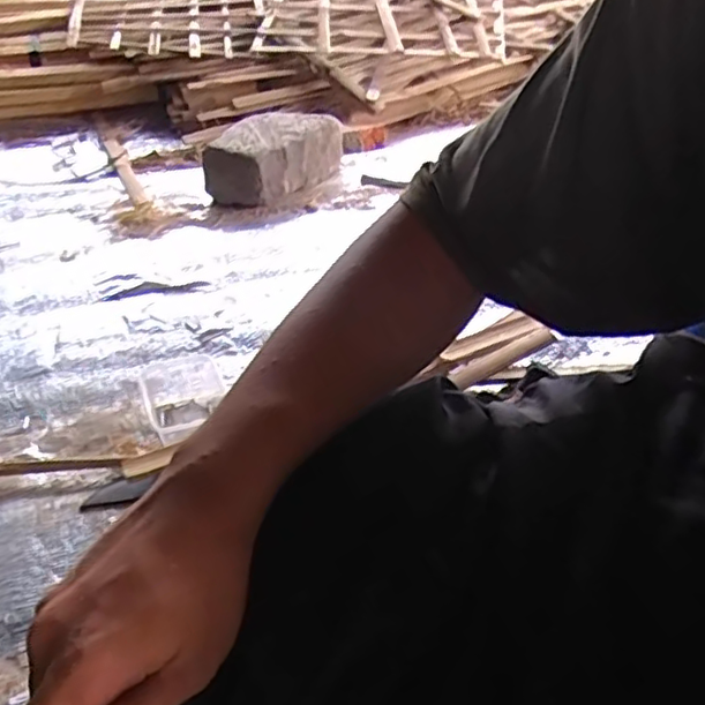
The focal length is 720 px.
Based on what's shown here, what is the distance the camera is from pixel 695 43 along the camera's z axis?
27.4 cm

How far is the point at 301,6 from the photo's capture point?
63.90 inches

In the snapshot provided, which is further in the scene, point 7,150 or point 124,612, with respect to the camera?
point 7,150

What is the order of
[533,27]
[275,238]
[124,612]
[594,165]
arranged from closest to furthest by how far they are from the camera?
[124,612] → [594,165] → [275,238] → [533,27]

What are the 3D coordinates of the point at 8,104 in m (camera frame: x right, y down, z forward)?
(-0.763, -0.551, 1.553)

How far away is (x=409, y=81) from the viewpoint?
1495 millimetres

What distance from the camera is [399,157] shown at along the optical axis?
4.341 ft

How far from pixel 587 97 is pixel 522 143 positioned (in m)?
0.045

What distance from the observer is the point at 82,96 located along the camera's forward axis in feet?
5.207

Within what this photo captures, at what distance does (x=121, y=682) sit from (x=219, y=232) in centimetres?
85.8

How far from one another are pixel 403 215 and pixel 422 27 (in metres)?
1.330

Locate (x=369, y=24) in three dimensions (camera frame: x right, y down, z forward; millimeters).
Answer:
(39, -742, 1616)

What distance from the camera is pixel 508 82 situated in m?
1.575

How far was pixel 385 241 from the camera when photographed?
0.408 metres

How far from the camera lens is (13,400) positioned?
754 millimetres

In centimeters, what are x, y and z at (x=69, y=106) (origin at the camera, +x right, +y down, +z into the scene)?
(-63.7, -55.4, 158.2)

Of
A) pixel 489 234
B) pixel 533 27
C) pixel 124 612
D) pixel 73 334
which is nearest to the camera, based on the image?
pixel 124 612

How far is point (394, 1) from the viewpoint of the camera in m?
1.687

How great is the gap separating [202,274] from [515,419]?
25.19 inches

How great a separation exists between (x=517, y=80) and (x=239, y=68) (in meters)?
0.613

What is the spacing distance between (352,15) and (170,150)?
0.548m

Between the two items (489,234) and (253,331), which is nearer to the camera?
(489,234)

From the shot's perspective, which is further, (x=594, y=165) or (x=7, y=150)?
(x=7, y=150)
